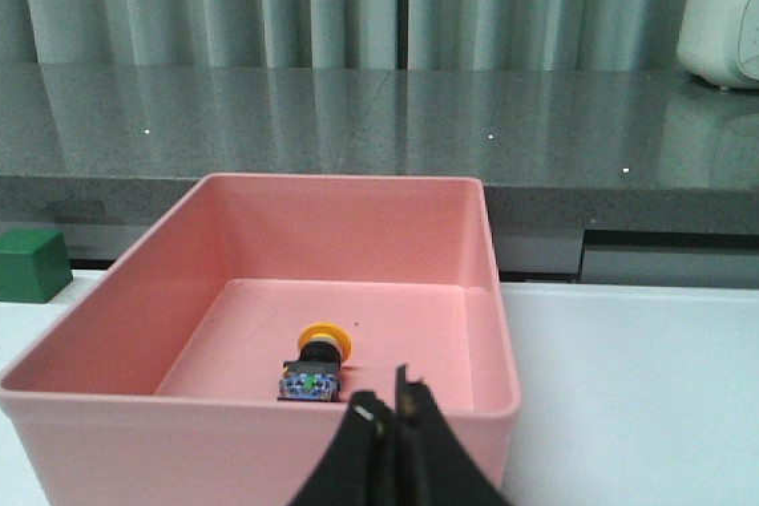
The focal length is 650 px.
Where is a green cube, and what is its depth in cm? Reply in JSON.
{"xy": [25, 262], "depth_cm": 55.4}
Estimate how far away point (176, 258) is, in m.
0.489
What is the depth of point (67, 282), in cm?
60.2
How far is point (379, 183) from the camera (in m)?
0.557
